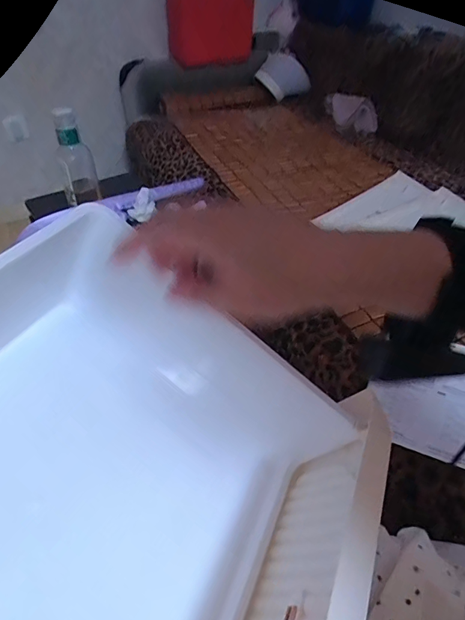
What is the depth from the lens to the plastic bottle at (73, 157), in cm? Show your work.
Opposite edges: (63, 107), (85, 202)
Actual size across the line of sight: about 19.3 cm
Apparent size = sqrt((85 - 63)^2 + (202 - 107)^2) = 98 px
Focal length: about 410 px
Distance = focal length * actual size / apparent size = 410 * 19.3 / 98 = 80.7 cm
